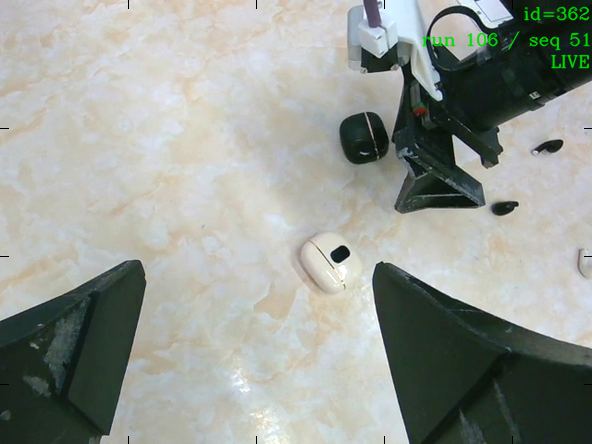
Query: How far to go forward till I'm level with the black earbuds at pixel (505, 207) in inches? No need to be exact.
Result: 8 inches
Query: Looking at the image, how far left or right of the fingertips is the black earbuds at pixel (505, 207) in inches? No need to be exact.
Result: Right by 10 inches
